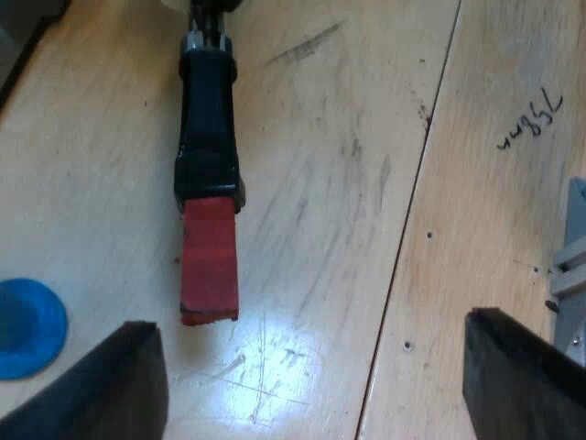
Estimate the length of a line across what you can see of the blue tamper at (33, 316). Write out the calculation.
Physical size: about 4.8 cm
Edge pixels: (33, 280), (33, 375)
Size in the image = 375 - 280 = 95 px
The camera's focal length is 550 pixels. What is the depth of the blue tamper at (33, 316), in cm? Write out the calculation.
Distance from the camera = focal length * physical size / size in the image = 550 * 4.8 / 95 = 27.8 cm
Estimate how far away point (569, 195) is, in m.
0.368
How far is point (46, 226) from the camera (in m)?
0.311
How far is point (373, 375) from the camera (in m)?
0.310
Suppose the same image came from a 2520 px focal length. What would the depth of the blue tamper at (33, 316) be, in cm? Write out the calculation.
Distance from the camera = focal length * physical size / size in the image = 2520 * 4.8 / 95 = 127.3 cm
